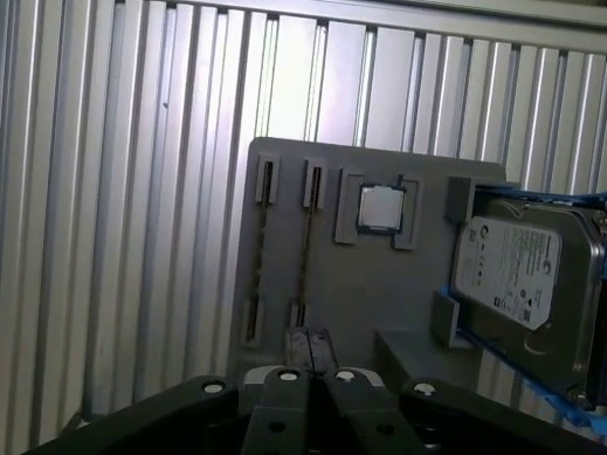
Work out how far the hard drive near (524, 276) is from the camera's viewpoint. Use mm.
That's 275 mm.
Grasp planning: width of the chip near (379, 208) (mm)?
Probably around 34 mm.
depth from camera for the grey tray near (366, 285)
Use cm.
I'd say 36.8 cm.
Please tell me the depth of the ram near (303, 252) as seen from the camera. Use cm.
Around 36.3 cm.
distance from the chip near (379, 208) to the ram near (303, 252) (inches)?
Just about 2.7 in.
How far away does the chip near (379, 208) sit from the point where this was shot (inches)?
Close to 13.9 in.
